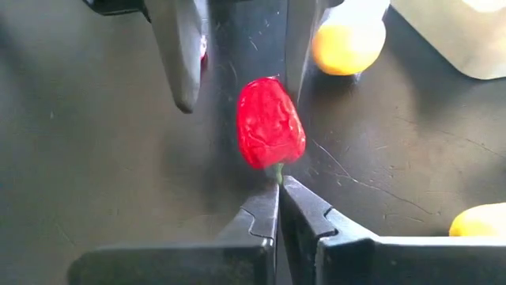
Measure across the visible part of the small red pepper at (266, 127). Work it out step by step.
Physical size ≈ 3.9 cm
Opposite edges: (249, 82), (281, 167)
Size in pixels = sqrt((281 - 249)^2 + (167 - 82)^2) = 91 px
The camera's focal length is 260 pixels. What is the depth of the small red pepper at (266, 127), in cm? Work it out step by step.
Depth = focal length * physical size / size in pixels = 260 * 3.9 / 91 = 11.1 cm
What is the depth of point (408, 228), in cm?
17.8
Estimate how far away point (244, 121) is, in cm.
10.7
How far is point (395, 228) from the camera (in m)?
0.18
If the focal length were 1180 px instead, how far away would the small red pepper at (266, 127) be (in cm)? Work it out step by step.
Depth = focal length * physical size / size in pixels = 1180 * 3.9 / 91 = 50.6 cm
